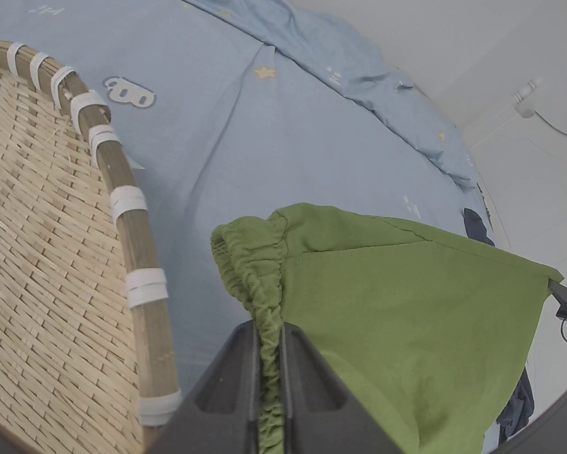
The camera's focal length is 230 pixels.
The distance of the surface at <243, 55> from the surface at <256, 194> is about 0.236 metres.
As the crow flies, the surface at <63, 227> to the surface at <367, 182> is 0.312 metres.
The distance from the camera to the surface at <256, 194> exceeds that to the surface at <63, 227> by 0.095 metres.
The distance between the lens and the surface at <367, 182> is 0.295 metres.
